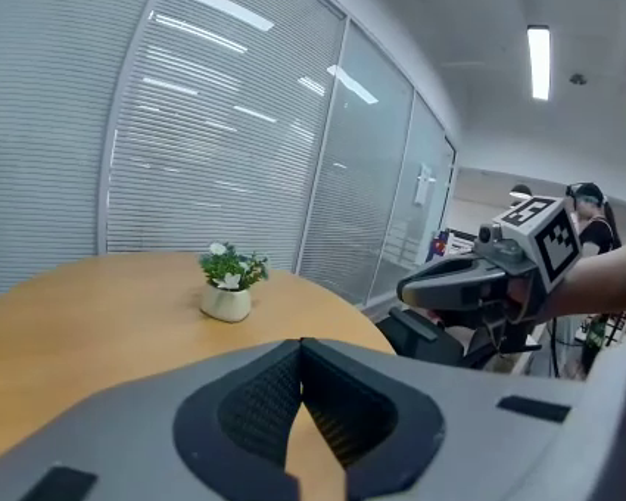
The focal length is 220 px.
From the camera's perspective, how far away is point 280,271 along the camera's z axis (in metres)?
0.930

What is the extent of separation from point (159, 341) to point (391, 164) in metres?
2.008

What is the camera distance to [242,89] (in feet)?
2.808

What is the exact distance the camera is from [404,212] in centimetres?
228.0

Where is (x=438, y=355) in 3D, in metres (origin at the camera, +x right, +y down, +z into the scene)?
(0.613, 0.524, 0.987)

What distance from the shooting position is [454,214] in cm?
347.2

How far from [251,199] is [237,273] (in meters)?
0.693

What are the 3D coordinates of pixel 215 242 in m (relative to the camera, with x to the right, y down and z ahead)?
(-0.491, -0.034, 1.056)

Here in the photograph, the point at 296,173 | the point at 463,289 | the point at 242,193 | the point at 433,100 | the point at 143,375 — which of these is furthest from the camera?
the point at 433,100

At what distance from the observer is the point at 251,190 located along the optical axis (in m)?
1.088

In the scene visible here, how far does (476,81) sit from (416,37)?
1.756 metres

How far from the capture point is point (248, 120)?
93.7cm

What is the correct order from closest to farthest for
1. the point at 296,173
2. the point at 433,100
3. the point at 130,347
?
the point at 130,347, the point at 296,173, the point at 433,100

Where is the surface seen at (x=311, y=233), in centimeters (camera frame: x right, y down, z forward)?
(-0.9, -11.2, 147.4)

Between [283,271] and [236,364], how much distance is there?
0.859 meters

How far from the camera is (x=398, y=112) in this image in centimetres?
169.6

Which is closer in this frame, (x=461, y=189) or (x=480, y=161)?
(x=480, y=161)

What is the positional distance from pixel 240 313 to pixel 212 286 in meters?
0.094

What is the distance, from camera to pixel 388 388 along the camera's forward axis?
6.5 cm

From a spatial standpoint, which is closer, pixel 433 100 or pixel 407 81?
pixel 407 81

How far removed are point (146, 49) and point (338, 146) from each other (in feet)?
3.911

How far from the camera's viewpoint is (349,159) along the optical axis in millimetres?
1481

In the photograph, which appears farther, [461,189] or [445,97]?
[461,189]
